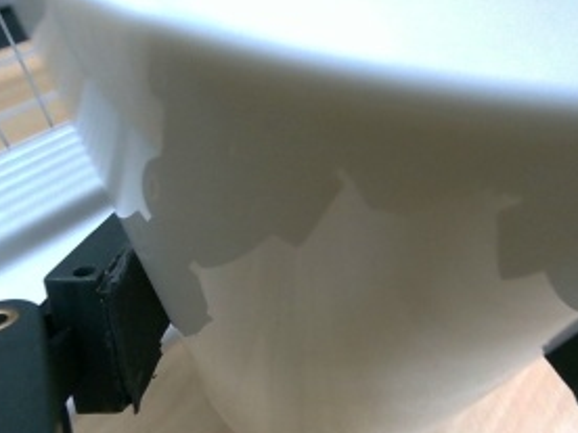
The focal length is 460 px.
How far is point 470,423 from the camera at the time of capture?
0.17 m

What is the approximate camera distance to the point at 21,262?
0.668 ft

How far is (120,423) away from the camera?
0.17 m

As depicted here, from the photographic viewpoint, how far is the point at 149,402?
17.8cm

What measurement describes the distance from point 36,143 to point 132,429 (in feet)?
0.57

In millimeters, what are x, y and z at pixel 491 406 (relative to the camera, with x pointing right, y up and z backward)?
(82, -77, -177)

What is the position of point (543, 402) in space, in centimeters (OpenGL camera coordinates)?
(10.5, -7.7, -17.8)

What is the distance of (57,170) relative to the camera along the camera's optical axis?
0.802 feet

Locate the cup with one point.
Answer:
(390, 189)

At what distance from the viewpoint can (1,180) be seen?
0.791 ft

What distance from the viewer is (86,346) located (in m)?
0.07

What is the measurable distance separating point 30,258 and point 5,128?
0.415ft

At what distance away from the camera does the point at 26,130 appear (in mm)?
288
